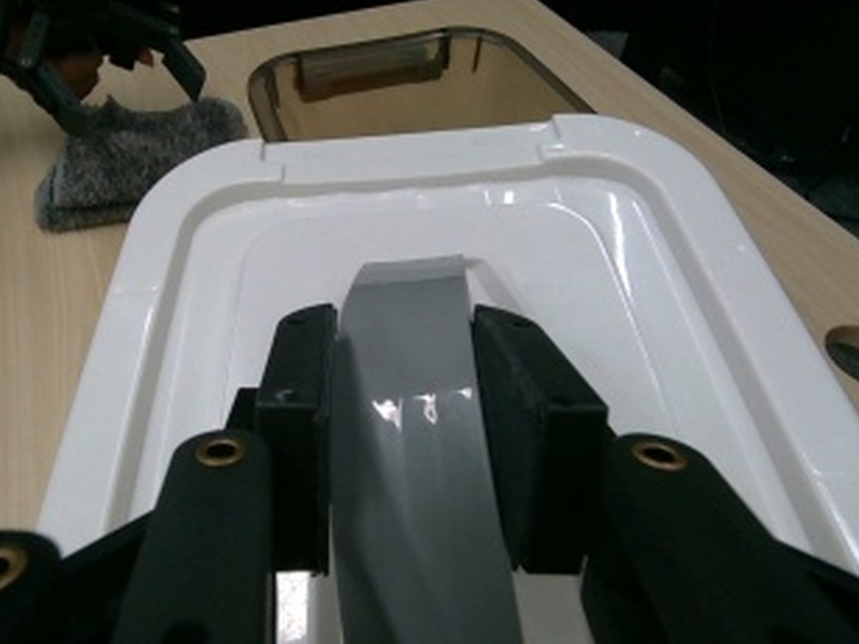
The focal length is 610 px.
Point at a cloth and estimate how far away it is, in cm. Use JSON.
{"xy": [135, 146], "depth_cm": 43.3}
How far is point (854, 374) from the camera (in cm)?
37.1
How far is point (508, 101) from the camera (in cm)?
37.6
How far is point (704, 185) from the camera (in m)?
0.169
